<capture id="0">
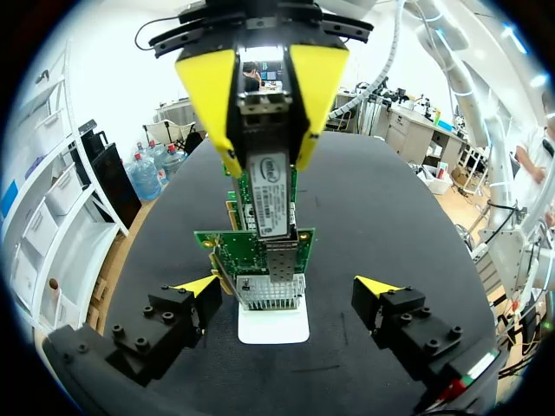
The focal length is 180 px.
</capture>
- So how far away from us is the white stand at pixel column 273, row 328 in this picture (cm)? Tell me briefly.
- Depth: 17.7 centimeters.
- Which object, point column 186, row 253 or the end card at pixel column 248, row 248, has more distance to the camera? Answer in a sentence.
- I'd go with point column 186, row 253.
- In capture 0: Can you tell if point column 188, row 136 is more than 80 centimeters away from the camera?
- Yes
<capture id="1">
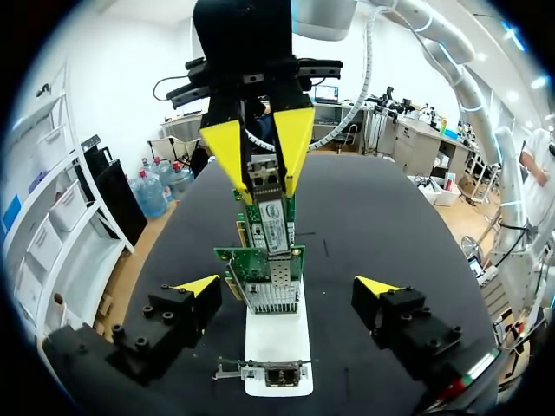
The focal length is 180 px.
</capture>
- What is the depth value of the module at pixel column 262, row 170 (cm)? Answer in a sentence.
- I'd say 8.2 centimeters.
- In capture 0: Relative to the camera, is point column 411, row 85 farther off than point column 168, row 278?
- Yes
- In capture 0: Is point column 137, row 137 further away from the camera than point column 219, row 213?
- Yes
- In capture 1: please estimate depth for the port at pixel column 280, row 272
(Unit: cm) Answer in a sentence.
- That's 13.1 centimeters.
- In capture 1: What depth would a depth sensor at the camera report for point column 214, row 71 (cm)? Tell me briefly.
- Close to 10.1 centimeters.
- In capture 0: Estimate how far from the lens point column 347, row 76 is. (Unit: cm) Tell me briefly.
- Looks like 213.7 centimeters.
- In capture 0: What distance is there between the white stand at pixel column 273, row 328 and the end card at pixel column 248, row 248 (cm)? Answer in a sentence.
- They're about 13.2 centimeters apart.
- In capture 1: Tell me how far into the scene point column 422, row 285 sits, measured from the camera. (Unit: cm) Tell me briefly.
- About 23.2 centimeters from the camera.
